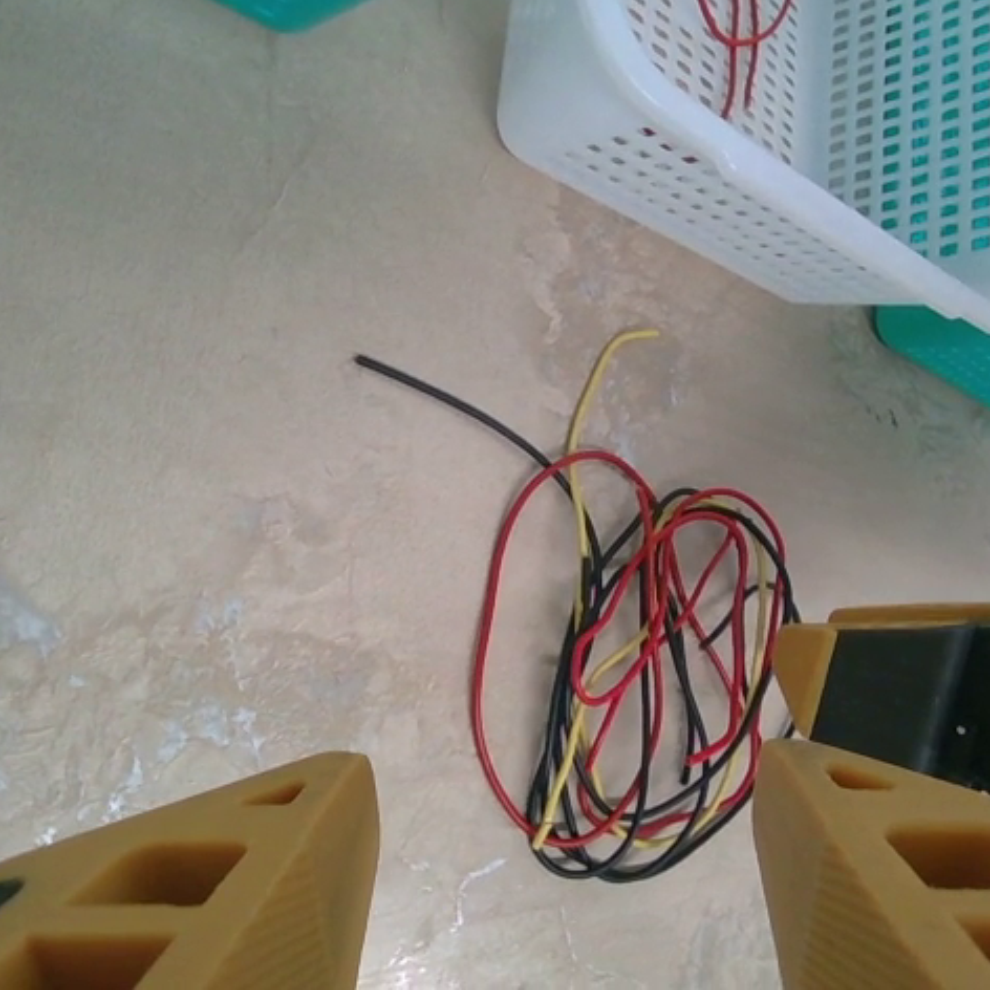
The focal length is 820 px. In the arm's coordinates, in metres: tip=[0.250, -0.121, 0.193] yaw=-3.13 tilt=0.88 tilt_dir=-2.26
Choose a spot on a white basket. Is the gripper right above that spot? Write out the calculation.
White basket: pixel (875, 177)
Going straight down, the gripper lands at: (168, 684)
Error right in the image ≈ 0.301 m
Error up in the image ≈ 0.245 m
Image right, in the arm's axes = (cos(yaw), sin(yaw)) = (cos(-3.13), sin(-3.13)) = (-1.000, -0.012)
Image up, in the arm's axes = (-sin(yaw), cos(yaw)) = (0.012, -1.000)
Move = error right × image right + error up × image up = 0.301 × (-1.000, -0.012) + 0.245 × (0.012, -1.000) = (-0.298, -0.249) m
New position = tip + move = (0.250, -0.121) + (-0.298, -0.249) = (-0.048, -0.370) m
Distance to move = √((-0.298)² + (-0.249)²) = 0.388 m
Lined up (within 0.02 m)? 0.388 ≥ 0.02, so no
